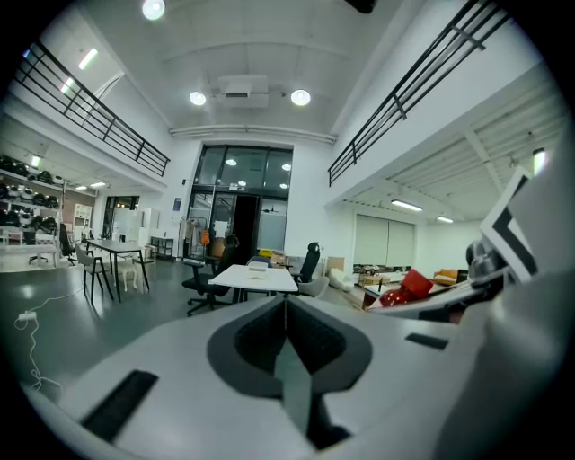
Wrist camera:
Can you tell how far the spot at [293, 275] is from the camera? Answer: 175.1 cm.
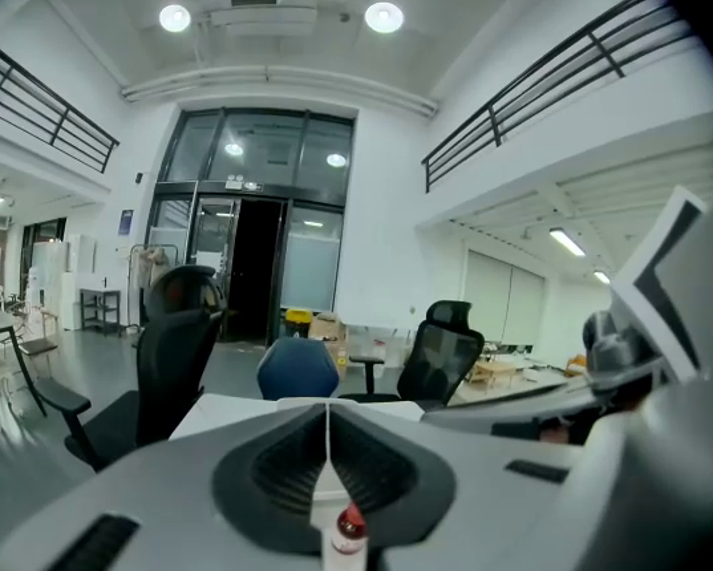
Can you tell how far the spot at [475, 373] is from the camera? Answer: 326.8 cm.
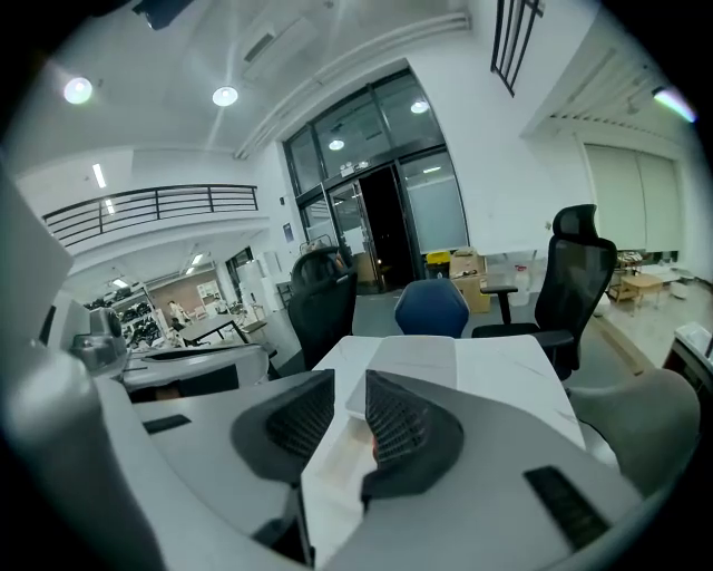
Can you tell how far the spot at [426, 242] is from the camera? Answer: 289.0 cm.
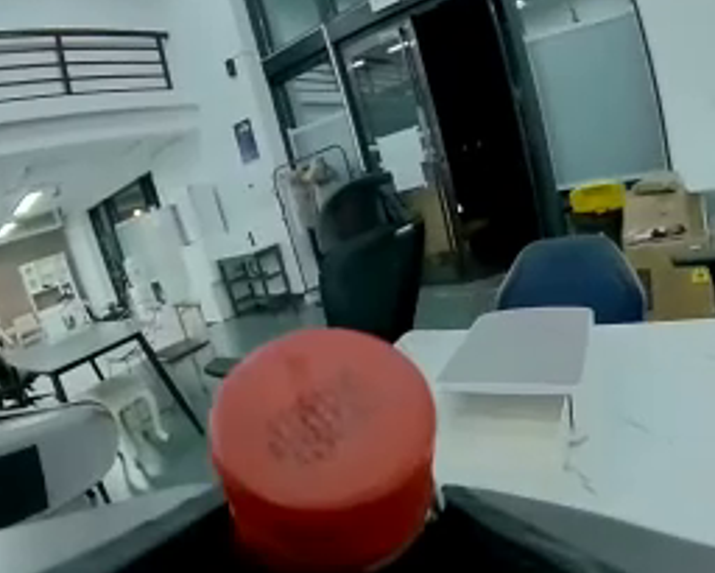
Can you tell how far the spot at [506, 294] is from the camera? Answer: 125.9 cm.
